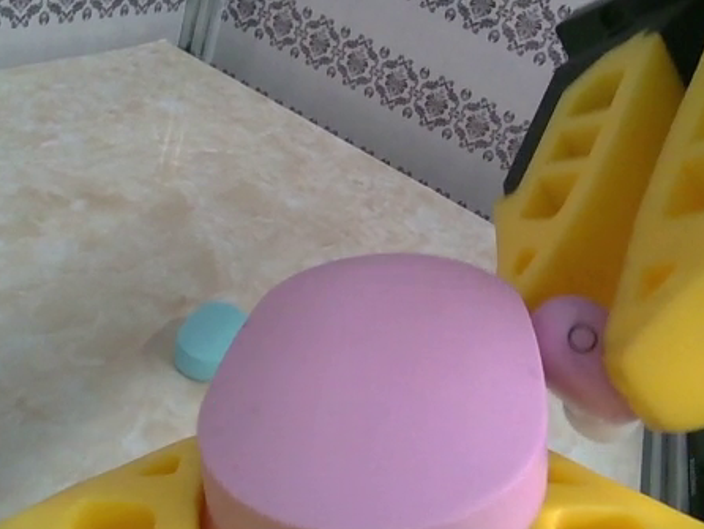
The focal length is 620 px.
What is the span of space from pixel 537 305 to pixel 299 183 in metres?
0.567

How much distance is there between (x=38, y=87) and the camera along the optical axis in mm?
625

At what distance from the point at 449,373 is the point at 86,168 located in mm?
543

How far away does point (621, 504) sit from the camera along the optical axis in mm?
71

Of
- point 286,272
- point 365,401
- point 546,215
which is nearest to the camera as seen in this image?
point 365,401

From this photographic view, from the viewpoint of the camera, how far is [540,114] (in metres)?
0.131

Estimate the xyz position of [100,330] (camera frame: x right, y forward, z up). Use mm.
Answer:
(-166, 410, -44)

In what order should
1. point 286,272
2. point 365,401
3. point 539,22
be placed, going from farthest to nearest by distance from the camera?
point 539,22, point 286,272, point 365,401

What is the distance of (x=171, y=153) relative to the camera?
61.4cm

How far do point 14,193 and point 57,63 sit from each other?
25.7cm

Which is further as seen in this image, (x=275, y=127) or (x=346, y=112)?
(x=346, y=112)

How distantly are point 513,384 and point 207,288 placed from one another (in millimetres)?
429

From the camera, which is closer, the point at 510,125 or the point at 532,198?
the point at 532,198

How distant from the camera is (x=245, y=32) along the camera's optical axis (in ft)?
2.829

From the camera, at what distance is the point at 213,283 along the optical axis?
486 mm

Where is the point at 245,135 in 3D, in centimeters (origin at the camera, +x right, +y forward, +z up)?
(-12.0, 70.0, 14.6)

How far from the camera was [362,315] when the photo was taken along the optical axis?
8.1 cm

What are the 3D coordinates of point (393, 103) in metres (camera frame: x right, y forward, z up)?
(0.055, 0.809, 0.210)

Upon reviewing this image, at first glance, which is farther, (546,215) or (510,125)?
(510,125)

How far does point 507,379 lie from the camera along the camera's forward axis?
0.234 feet

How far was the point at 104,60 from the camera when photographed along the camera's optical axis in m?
0.723

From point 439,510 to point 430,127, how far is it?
777mm
